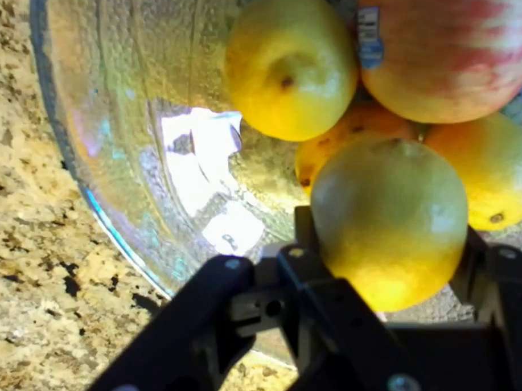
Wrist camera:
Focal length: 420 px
required jaw opening for the round yellow-green fruit (inches) = 2
farther from lens, the round yellow-green fruit or the reddish apple = reddish apple
straight-line distance the round yellow-green fruit at (390,220) to the reddish apple at (446,61) (inches) = 3
